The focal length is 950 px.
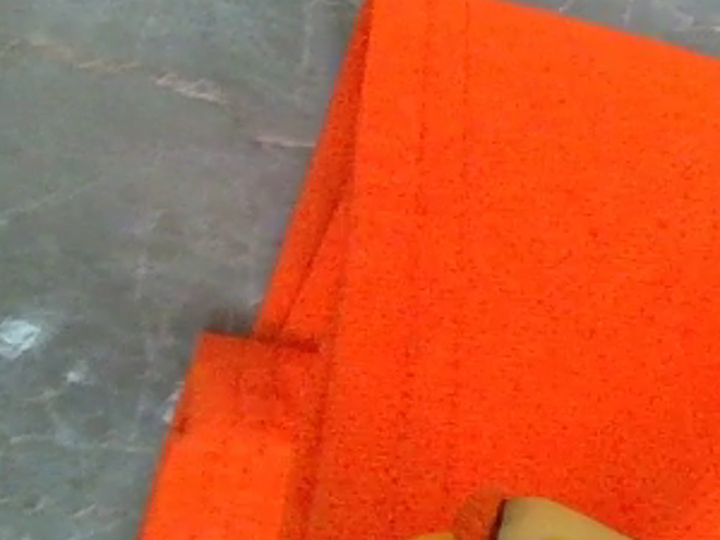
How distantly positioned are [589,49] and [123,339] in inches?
4.38

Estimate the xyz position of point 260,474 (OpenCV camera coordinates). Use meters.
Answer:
(-0.019, 0.040, 0.193)

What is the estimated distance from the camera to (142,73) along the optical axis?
0.189 m

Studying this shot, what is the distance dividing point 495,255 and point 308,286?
46 millimetres

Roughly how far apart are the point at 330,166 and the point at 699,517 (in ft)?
0.307

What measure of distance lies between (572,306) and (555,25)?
0.188ft

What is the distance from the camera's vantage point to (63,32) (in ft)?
0.618

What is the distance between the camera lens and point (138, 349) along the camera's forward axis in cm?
20.2

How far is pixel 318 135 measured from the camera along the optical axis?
0.624 feet

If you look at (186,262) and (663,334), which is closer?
(663,334)

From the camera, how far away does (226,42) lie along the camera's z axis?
0.187 meters

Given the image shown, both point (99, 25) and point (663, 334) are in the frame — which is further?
point (99, 25)

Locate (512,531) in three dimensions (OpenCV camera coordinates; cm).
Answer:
(1.4, 2.4, 8.6)

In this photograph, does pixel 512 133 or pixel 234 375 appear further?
pixel 234 375

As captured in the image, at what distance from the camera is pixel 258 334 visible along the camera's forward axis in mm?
200

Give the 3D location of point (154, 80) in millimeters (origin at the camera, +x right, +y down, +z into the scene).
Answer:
(-40, -37, 190)

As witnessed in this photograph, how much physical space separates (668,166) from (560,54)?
3.0cm

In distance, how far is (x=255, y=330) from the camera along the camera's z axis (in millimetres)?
200

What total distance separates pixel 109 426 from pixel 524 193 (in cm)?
10.1

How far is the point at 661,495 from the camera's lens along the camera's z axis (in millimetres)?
155

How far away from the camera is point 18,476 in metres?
0.210
